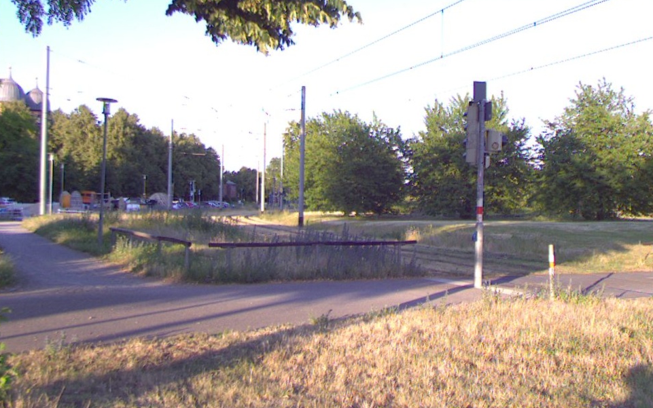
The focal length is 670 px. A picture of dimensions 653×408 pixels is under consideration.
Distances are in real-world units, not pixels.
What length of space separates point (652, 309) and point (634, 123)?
40.5 m

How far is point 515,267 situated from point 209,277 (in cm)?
888

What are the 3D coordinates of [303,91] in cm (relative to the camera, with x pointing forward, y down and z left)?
(4367, -696, 142)

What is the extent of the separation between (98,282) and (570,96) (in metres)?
44.5

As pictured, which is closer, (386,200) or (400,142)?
(400,142)

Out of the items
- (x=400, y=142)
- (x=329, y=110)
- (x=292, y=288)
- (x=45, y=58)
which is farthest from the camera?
(x=329, y=110)

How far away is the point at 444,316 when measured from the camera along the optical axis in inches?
334

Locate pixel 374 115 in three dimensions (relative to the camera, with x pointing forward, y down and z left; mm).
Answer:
(56280, -7124, -4111)

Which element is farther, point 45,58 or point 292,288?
point 45,58

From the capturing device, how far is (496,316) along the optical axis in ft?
27.1

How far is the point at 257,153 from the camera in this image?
214 ft

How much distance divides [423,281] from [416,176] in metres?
39.2

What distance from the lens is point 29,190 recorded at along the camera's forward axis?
78.3 meters

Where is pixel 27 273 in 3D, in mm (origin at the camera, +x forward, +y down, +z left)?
(12684, 1222, 5462)

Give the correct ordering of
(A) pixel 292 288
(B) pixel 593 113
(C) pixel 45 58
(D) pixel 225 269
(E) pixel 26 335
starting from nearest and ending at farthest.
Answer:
1. (E) pixel 26 335
2. (A) pixel 292 288
3. (D) pixel 225 269
4. (C) pixel 45 58
5. (B) pixel 593 113

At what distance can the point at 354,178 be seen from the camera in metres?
52.1

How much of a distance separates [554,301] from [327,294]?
3.50m

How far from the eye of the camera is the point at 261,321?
8498 mm

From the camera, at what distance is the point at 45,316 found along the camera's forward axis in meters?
8.41

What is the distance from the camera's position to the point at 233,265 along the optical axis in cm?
1285

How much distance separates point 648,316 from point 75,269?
1051cm

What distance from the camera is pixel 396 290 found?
11598 millimetres

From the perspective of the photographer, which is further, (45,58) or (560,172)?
(560,172)
